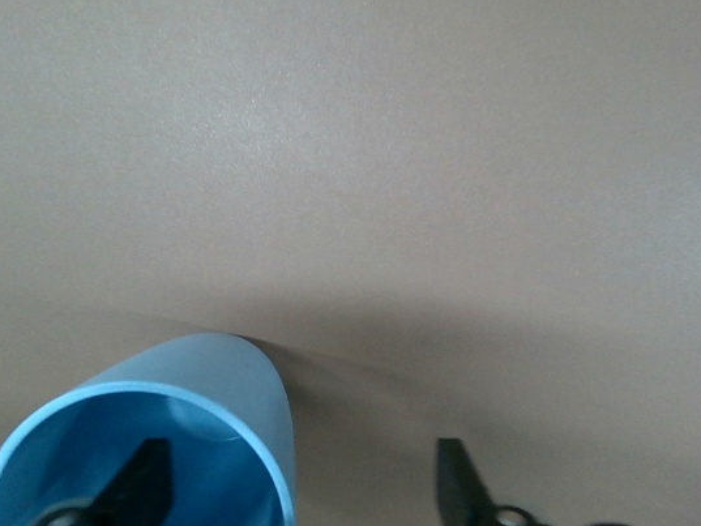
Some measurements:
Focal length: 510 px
Check which of the blue cup seen at <195, 394> and the surface at <12, 16> is farther from the camera. Use a full sentence.
=> Comparing how far the blue cup seen at <195, 394> and the surface at <12, 16> are from the camera, the farther is the surface at <12, 16>.
Tell me the distance between the surface at <163, 155> and the blue cup seen at <195, 394>. I need it in centimetres. Use a full sentence.
=> distance from the surface at <163, 155> to the blue cup seen at <195, 394> is roughly 12.8 cm
How far from the camera would you say the surface at <295, 144> is? I need it in centimetres. Use a full sentence.
=> The distance between the camera and the surface at <295, 144> comes out to 22.3 cm.
Find the depth of the surface at <0, 487>. I need it in centimetres. Use a full sentence.
=> The surface at <0, 487> has a depth from the camera of 12.7 cm.
Say the depth of the surface at <28, 234>. I need it in centimetres. Use a full sentence.
=> From the look of it, the surface at <28, 234> is 21.9 cm from the camera.
What depth would a depth sensor at the camera report for the surface at <163, 155>? I need it in centimetres. Use a full sentence.
=> In camera coordinates, the surface at <163, 155> has a depth of 22.0 cm.
How far away from the viewer does the surface at <107, 48> sit? I need it in centimetres. Use a full sentence.
=> Seen from the camera, the surface at <107, 48> lies at a depth of 21.4 cm.
I want to know how far the surface at <541, 355> is from the camera. I need it in centimetres. Use a full sentence.
=> The surface at <541, 355> has a depth from the camera of 23.9 cm.
